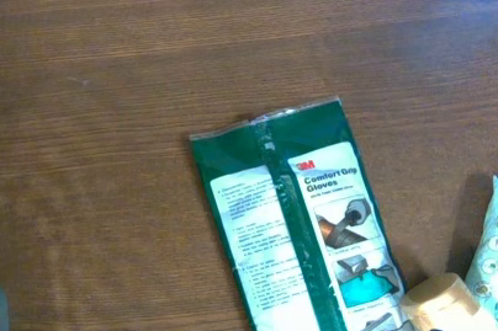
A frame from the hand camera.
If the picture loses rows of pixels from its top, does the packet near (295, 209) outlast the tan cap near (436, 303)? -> no
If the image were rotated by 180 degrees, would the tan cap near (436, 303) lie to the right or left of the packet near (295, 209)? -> left
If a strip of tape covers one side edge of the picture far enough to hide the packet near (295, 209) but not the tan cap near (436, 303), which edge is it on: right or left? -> left
